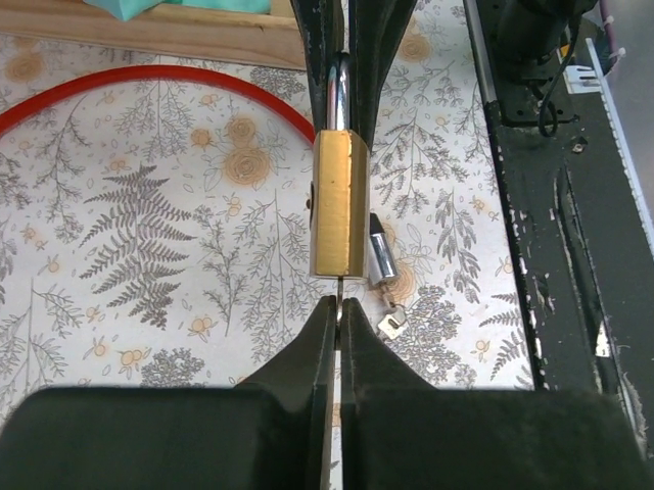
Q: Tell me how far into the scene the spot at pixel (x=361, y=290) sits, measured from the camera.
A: about 14.7 inches
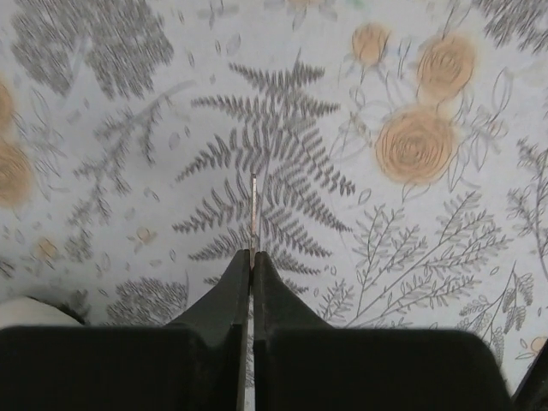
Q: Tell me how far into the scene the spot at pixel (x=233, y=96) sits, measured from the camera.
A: about 7.7 inches
